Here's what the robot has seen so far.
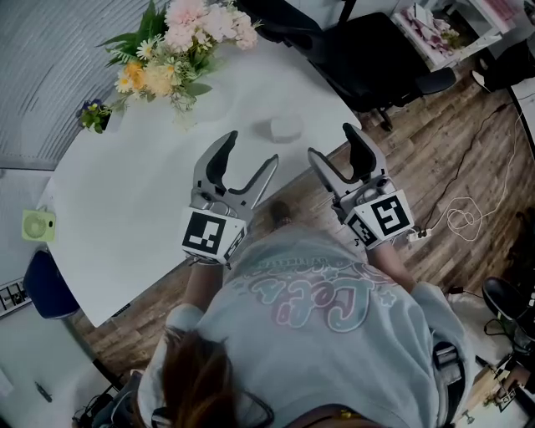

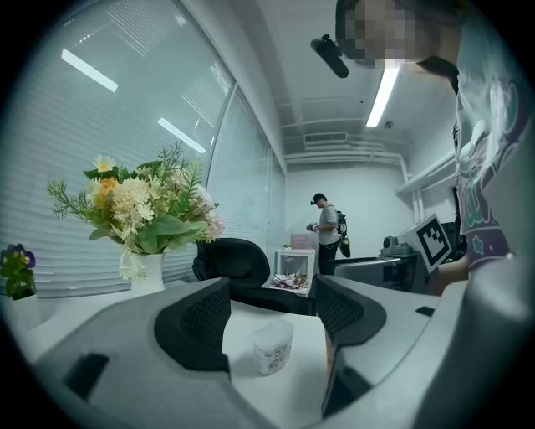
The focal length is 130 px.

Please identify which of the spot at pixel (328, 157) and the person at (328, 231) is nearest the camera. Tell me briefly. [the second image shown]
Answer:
The person at (328, 231).
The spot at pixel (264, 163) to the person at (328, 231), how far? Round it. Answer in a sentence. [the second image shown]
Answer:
They're about 1.3 m apart.
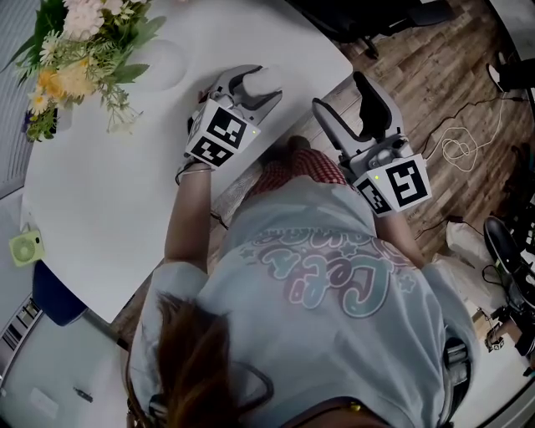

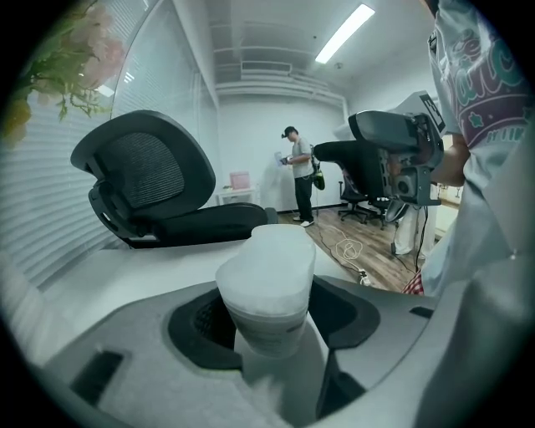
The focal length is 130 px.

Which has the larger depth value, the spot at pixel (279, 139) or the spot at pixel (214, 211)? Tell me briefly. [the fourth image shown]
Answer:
The spot at pixel (279, 139).
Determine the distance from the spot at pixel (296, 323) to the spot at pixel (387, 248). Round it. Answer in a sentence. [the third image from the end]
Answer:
The distance is about 0.3 m.
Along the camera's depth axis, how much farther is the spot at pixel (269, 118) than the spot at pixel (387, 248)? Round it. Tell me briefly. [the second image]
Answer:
Estimated 1.5 m.
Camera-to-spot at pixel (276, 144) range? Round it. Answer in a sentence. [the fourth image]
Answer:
The camera is 2.4 m from the spot at pixel (276, 144).
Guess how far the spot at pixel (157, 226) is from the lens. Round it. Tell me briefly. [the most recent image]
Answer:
About 0.2 m from the camera.
